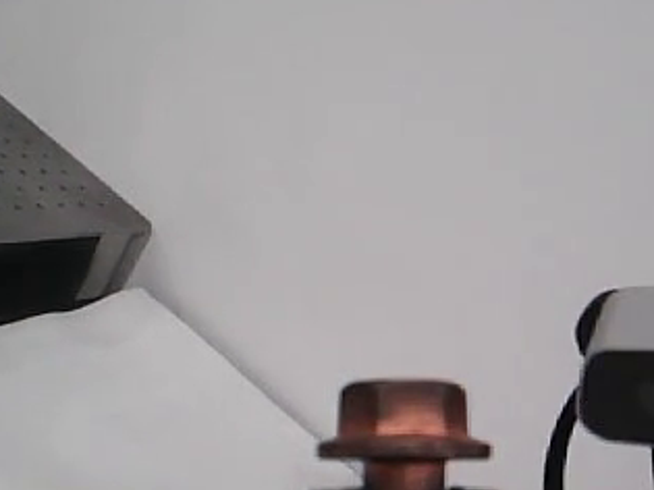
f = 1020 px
Checking point <524, 443> against the copper-coloured bolt at pixel <405, 430>, the one with less depth is the copper-coloured bolt at pixel <405, 430>.
Point <430, 254> sits 83.8 cm from the camera.
Measured point to point, point <493, 399> and the copper-coloured bolt at pixel <405, 430> are 73.0 cm apart.
Depth-wise, of point <109, 488> and point <493, 399>, the nearer is point <109, 488>.
Of point <79, 397> and point <225, 320>, the more distant from the viewpoint is point <225, 320>.
Point <79, 397> lies at a distance from point <225, 320> of about 19.3 cm.
As the crow flies, point <109, 488> to point <430, 254> is 31.1 cm.
Looking through the camera, point <611, 252> is about 76.2 cm away.
